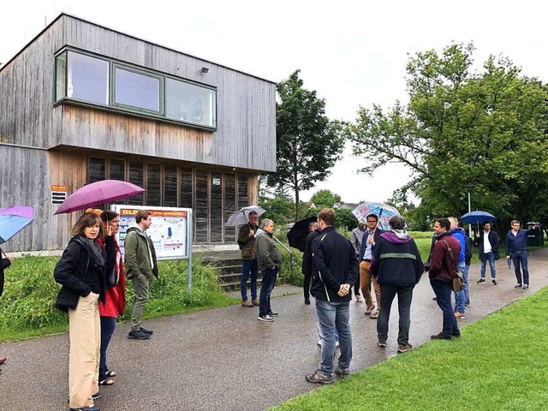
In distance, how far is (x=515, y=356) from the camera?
18.4 ft

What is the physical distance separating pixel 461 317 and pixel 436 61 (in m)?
21.8

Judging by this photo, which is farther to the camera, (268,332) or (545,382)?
(268,332)

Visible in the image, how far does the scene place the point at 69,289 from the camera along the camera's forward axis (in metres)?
4.02

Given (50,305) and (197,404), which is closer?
(197,404)

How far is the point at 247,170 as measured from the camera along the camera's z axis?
1688cm

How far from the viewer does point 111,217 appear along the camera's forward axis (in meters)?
4.93

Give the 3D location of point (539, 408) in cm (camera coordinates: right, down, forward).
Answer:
(242, 185, 407)

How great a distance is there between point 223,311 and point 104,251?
15.0 ft

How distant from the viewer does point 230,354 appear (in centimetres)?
593

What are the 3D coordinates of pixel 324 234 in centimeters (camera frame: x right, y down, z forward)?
(58, 33, 517)

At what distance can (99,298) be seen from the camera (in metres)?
4.40

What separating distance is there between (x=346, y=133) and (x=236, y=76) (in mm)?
12590

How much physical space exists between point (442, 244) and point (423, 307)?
10.4 ft

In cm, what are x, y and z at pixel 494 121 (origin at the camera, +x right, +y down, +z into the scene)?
(1136, -434, 2298)

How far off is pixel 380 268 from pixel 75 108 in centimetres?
983

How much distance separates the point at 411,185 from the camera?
2877 cm

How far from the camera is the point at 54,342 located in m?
6.36

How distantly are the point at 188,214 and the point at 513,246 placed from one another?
8.98 metres

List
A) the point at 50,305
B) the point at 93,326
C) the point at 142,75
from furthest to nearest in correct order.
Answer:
the point at 142,75 → the point at 50,305 → the point at 93,326

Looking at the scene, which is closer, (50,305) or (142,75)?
(50,305)

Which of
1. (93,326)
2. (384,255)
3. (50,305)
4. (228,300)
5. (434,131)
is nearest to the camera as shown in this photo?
(93,326)

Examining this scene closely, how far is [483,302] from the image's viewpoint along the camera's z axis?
386 inches
